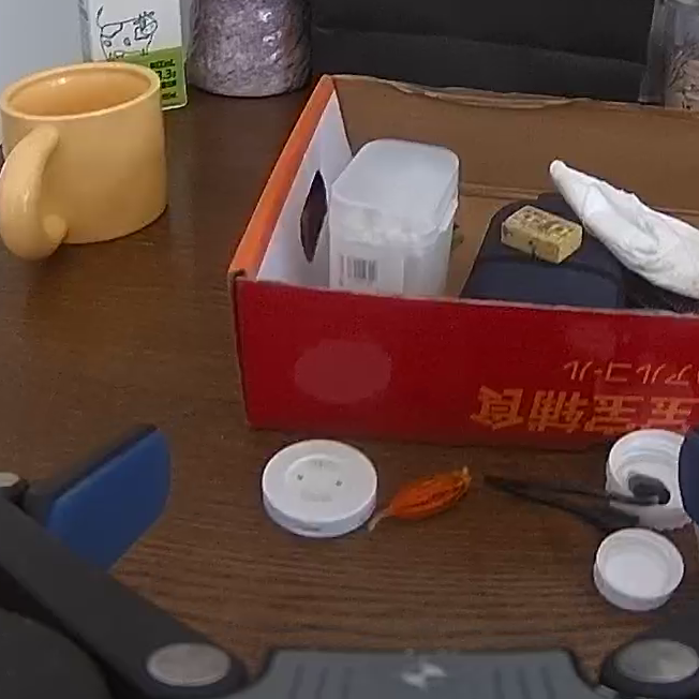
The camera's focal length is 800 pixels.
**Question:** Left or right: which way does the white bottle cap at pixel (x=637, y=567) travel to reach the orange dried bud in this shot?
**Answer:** left

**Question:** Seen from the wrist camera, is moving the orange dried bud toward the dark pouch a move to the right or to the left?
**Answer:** right

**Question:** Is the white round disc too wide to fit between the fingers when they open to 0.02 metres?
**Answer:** yes

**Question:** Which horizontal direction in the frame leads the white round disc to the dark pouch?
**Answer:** right

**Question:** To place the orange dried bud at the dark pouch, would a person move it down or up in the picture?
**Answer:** up

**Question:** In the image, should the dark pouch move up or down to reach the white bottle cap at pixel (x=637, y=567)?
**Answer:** down

